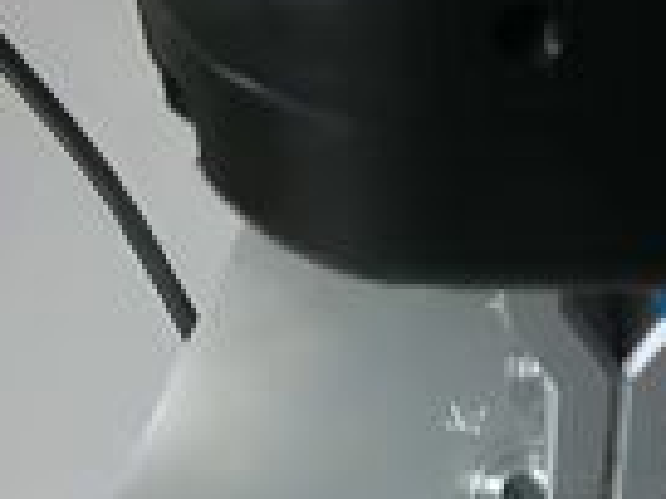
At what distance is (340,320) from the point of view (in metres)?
0.227

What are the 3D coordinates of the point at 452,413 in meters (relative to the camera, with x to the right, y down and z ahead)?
(0.017, 0.023, 0.210)

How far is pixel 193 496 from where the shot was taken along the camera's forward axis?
217 mm

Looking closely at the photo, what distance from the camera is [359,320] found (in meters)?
0.225

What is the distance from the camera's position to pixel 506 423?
20.6 cm

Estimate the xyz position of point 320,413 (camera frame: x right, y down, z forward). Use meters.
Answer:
(-0.002, 0.024, 0.218)

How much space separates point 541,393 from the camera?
20.7cm

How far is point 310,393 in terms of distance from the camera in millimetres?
221

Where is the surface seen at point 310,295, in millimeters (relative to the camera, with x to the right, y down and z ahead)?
(-3, 7, 231)

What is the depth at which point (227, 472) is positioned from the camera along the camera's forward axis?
21.8cm

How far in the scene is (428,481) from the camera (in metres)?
0.205

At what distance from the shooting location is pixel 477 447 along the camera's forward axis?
205 millimetres
